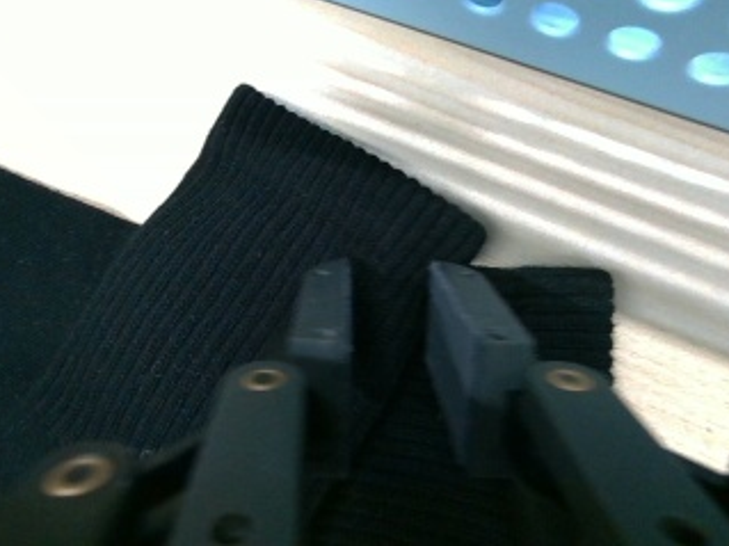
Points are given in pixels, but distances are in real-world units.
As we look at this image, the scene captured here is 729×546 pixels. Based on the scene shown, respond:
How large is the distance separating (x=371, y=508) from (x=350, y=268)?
0.046 metres

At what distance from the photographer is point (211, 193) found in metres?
0.112

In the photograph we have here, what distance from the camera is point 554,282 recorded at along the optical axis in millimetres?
100

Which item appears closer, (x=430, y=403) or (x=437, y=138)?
(x=430, y=403)

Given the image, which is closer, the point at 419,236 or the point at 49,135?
the point at 419,236

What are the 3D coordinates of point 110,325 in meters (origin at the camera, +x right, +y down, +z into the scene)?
(-0.056, 0.012, 0.107)

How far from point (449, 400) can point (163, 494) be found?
0.152 ft

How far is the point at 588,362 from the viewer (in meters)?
0.094

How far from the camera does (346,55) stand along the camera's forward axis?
0.418 ft

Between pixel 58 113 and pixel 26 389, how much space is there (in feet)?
0.263

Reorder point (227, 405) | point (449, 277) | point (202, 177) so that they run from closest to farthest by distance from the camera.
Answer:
point (227, 405)
point (449, 277)
point (202, 177)

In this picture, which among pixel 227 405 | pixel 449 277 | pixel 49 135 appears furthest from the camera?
pixel 49 135

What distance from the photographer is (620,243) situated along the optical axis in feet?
0.368

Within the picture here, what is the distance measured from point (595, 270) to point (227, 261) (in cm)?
8.0

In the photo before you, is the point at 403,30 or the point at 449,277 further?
the point at 403,30

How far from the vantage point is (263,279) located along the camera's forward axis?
0.333 ft

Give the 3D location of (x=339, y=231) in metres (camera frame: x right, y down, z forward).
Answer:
(-0.005, -0.009, 0.103)

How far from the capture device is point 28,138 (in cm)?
14.1

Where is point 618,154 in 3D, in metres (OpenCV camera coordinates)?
(0.057, -0.027, 0.114)

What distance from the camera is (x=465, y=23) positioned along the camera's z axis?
11.1 cm

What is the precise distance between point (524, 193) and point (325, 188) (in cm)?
4.7

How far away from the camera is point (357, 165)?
10.6 cm

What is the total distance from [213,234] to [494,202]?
0.212 ft
